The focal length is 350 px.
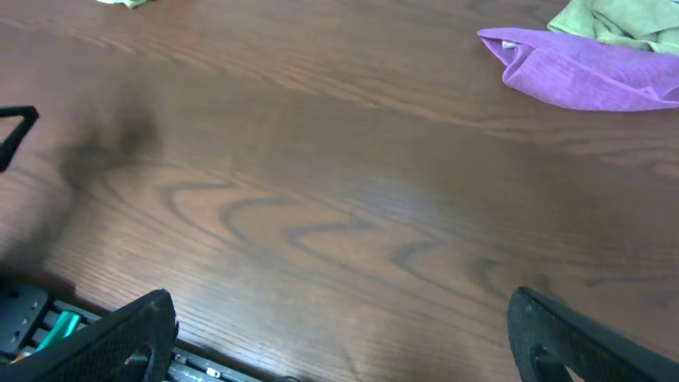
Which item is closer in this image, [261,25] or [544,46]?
[544,46]

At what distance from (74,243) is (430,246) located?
1.539 feet

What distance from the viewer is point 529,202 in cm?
44.6

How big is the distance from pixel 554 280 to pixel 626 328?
8.4 cm

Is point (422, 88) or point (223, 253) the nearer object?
point (223, 253)

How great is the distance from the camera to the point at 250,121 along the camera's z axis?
1.710 ft

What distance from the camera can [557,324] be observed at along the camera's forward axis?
0.243 feet

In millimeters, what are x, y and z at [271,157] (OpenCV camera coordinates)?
(-93, -46, 494)

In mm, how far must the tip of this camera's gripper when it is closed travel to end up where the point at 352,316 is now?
328

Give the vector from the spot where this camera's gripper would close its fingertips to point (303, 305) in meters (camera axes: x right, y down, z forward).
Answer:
(-0.039, 0.103, 0.316)

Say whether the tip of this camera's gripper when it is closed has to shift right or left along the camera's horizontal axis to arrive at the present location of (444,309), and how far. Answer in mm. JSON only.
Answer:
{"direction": "right", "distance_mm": 126}

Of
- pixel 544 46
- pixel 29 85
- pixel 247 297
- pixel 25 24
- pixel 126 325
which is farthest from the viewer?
pixel 25 24

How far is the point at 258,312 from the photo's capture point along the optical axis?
410 mm

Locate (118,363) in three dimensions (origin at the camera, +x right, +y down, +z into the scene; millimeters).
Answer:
(-46, 37, 72)

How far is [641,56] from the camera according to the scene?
0.485 meters

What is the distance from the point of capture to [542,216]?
1.433 ft

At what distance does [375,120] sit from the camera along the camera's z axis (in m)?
0.509

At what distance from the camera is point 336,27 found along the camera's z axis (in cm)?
59.0

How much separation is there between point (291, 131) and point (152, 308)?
1.450 ft

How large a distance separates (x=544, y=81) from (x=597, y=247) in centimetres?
23.7

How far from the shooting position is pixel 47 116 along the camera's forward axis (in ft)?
1.796

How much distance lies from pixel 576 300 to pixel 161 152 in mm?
579

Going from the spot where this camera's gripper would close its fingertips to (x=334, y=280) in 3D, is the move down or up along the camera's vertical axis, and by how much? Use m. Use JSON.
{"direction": "down", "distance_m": 0.076}

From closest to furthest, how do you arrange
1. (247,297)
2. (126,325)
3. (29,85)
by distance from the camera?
1. (126,325)
2. (247,297)
3. (29,85)

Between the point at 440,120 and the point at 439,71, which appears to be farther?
the point at 439,71

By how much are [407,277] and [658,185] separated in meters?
0.353

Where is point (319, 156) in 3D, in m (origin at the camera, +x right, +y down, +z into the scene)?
(-0.023, -0.047, 0.490)
